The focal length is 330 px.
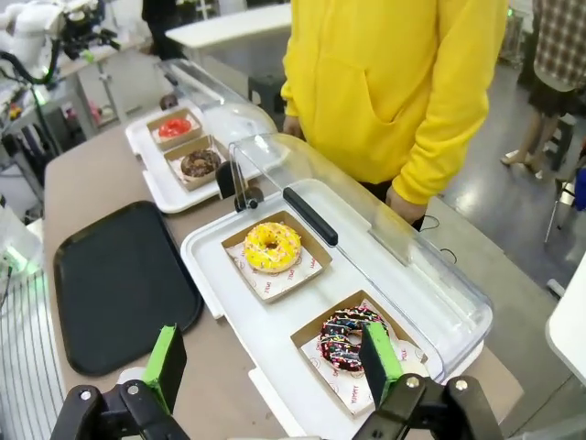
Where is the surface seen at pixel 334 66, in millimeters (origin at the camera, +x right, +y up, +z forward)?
(76, 295, 562)

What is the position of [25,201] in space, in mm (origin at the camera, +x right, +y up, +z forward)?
(-1552, 146, 1472)

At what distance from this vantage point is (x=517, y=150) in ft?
6.742

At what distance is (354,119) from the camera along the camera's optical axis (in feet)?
2.001

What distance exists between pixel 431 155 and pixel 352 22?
0.272 meters

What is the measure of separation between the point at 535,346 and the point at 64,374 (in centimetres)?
168.0

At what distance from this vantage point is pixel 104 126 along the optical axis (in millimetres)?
2367

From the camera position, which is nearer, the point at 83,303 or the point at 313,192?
the point at 313,192

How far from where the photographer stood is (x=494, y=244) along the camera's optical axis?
5.228 feet

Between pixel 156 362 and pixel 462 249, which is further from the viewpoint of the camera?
pixel 462 249

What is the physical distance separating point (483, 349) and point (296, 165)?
0.393m

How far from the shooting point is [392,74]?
51.0cm

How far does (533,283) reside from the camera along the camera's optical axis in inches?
54.68

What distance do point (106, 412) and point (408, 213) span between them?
676 mm

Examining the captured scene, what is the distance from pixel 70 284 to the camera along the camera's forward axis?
1.783 feet

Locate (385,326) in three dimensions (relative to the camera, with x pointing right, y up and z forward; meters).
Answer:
(0.127, -0.137, 0.430)

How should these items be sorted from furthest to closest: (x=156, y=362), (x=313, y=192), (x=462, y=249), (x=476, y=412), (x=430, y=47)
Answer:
(x=462, y=249) > (x=430, y=47) > (x=313, y=192) > (x=156, y=362) > (x=476, y=412)

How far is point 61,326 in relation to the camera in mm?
474

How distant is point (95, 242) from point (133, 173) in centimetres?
22.0

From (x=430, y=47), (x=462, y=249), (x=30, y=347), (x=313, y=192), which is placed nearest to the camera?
(x=313, y=192)

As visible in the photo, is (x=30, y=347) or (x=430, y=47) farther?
(x=30, y=347)

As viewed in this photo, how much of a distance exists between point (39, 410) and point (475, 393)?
709mm

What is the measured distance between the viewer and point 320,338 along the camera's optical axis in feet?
1.394
